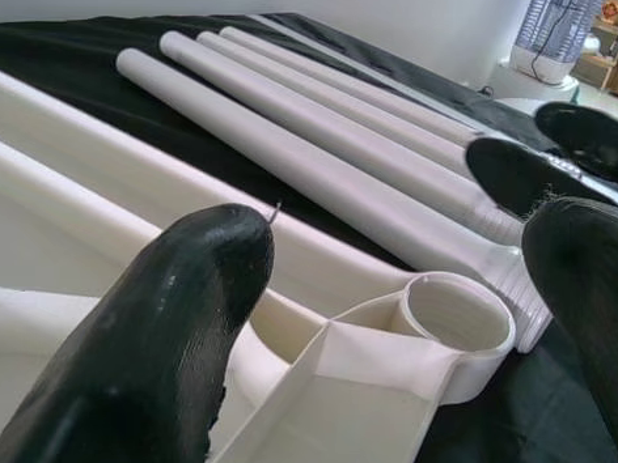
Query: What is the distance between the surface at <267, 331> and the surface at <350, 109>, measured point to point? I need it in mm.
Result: ~274 millimetres
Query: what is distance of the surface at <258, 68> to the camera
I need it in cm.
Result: Somewhere near 50.1 centimetres.
